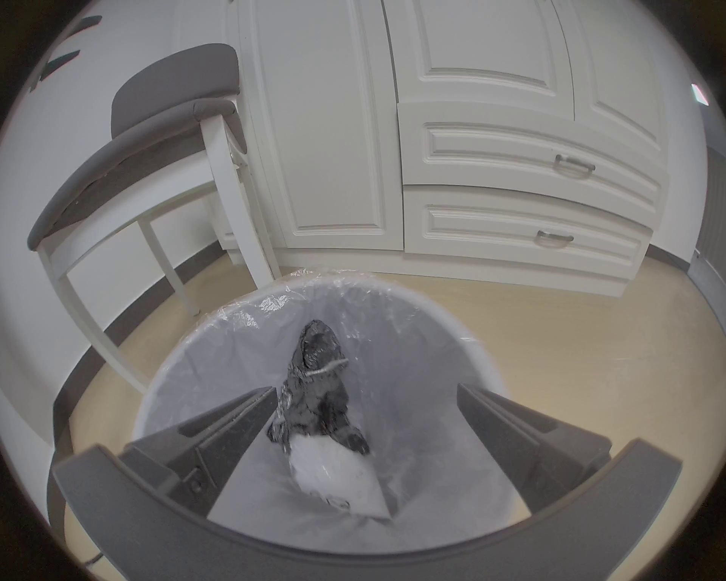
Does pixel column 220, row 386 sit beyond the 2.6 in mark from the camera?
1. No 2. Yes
2

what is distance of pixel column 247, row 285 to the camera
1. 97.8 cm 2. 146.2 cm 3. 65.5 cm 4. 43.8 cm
3

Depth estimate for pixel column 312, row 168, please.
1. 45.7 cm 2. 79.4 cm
1

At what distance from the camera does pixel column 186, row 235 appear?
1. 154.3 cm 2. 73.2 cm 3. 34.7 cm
2

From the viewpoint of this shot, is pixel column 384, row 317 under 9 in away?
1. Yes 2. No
1

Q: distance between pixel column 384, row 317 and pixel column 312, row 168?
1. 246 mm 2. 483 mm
2

